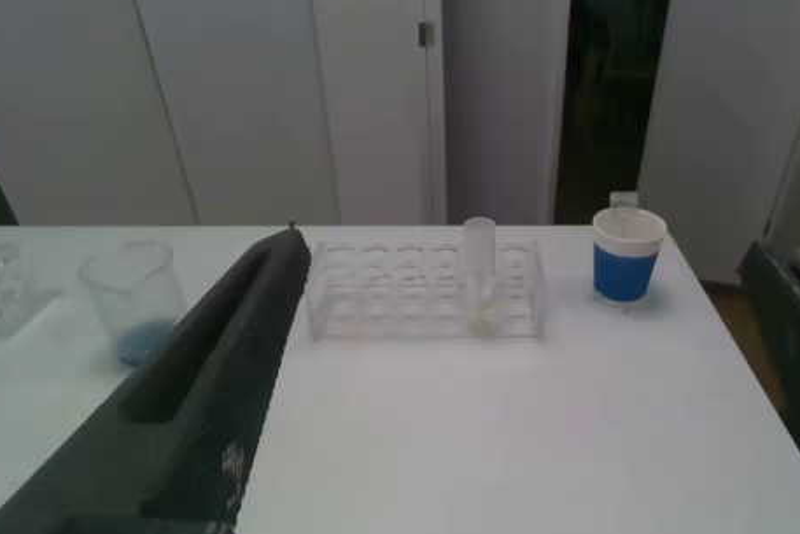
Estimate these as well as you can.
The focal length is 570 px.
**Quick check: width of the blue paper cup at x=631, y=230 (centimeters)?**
6.3 centimeters

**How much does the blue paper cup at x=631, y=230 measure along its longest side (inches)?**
4.0 inches

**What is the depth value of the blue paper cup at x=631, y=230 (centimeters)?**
62.1 centimeters

